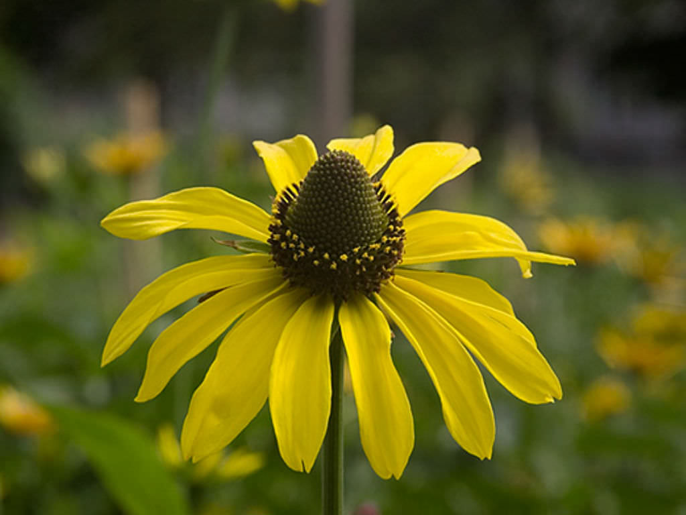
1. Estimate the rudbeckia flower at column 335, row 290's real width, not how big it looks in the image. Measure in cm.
7.0
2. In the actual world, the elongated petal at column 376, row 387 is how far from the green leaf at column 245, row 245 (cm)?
4.1
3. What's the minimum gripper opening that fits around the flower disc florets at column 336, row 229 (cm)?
2.2
